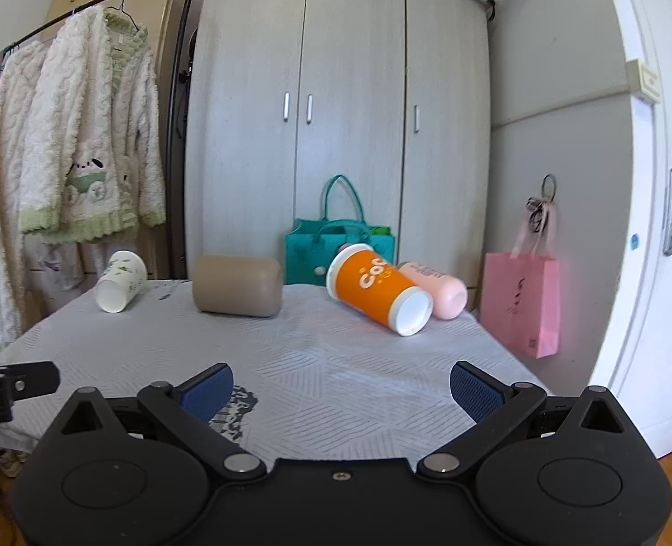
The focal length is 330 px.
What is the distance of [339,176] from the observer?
991 mm

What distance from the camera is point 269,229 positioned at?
3.459ft

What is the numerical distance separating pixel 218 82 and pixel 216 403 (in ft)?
3.535

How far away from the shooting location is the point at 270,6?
850 mm

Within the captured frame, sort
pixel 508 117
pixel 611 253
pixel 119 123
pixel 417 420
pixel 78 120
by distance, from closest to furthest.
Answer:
pixel 417 420 → pixel 78 120 → pixel 611 253 → pixel 119 123 → pixel 508 117

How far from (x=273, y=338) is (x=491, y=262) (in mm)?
860

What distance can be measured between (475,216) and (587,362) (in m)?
0.694

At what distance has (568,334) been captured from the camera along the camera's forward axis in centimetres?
72.9

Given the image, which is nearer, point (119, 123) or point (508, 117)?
point (119, 123)

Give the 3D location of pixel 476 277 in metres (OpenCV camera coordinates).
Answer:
(0.551, 0.012, 1.243)

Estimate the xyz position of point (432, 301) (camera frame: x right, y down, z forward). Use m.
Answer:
(0.130, 0.037, 0.438)

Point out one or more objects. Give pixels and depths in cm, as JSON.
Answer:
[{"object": "pink cup", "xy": [440, 287], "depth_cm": 43.4}, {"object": "tan cup", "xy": [238, 285], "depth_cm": 39.5}, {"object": "wardrobe", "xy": [336, 132], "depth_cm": 101.4}, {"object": "pink paper bag", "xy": [520, 301], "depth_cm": 85.7}, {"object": "orange cup", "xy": [379, 287], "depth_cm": 40.4}]

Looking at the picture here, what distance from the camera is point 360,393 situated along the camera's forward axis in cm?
27.5

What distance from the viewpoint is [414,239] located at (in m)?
1.152

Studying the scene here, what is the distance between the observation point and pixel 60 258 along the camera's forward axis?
3.173 ft

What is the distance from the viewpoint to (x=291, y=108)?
0.969m

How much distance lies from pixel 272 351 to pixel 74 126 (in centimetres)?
70.3
